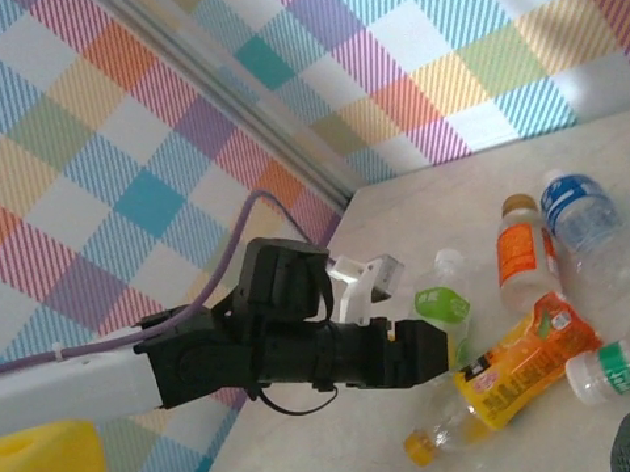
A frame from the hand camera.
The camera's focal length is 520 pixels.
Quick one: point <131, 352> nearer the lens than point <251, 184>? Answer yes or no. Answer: Yes.
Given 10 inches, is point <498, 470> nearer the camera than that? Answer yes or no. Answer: No.
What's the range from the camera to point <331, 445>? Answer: 24.7 inches.
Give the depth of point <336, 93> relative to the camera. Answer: 32.9 inches.
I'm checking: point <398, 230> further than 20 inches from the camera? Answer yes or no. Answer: Yes.
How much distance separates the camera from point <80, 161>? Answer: 32.1 inches.
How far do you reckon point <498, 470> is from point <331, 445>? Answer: 9.4 inches.
